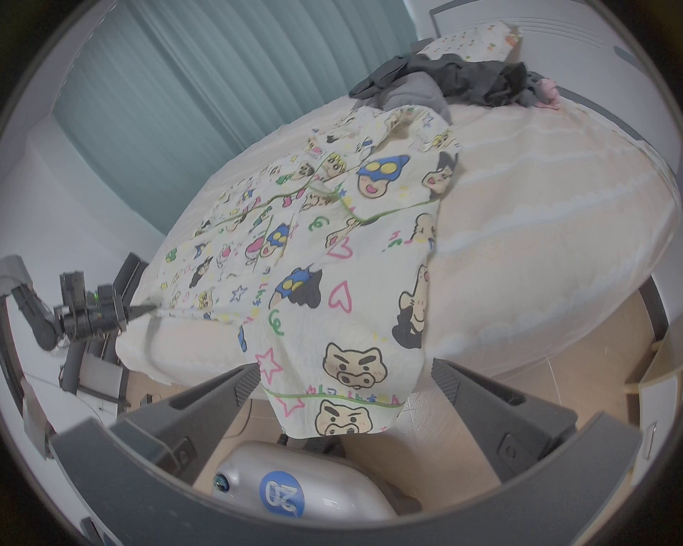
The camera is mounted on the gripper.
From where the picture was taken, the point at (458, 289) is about 11.0 cm away.
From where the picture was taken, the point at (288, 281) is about 16.6 cm away.
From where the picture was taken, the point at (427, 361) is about 11.1 cm away.
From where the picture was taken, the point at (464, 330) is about 10.3 cm away.
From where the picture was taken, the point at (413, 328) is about 11.1 cm away.
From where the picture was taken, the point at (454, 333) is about 10.5 cm away.
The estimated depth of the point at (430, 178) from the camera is 14.7 cm.
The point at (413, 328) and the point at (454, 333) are 2.8 cm apart.
